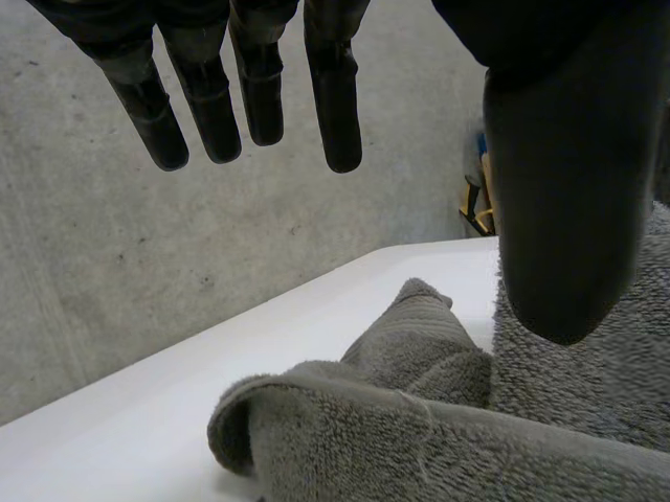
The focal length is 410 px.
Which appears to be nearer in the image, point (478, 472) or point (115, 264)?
point (478, 472)

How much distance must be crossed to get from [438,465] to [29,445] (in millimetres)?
465

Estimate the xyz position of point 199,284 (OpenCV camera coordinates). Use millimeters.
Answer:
(-222, 50, 668)

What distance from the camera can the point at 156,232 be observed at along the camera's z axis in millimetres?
627

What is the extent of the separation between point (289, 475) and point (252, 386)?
48 millimetres

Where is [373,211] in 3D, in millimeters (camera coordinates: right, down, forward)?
(87, -101, 968)

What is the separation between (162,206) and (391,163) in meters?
0.582

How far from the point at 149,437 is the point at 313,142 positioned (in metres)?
0.640

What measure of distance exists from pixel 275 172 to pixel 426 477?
699mm

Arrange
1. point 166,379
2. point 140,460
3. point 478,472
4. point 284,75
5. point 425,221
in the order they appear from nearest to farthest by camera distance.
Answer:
point 478,472 < point 140,460 < point 166,379 < point 284,75 < point 425,221

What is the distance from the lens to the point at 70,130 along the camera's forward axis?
0.555 metres

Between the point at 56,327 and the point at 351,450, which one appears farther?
the point at 56,327

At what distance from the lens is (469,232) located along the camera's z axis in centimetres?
125.0

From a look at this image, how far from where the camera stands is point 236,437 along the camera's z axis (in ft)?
0.800

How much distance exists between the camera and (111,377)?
1.829 ft

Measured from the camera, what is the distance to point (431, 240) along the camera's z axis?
1.128 m

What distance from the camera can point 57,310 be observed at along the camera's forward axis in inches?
21.00

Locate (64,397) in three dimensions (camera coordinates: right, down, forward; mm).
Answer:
(-349, 185, 523)

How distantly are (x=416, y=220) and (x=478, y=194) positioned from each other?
0.286m

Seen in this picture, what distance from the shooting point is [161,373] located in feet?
1.701

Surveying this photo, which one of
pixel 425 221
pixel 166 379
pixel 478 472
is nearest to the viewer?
pixel 478 472

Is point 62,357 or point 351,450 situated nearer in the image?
point 351,450

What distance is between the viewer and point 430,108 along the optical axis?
1156 mm
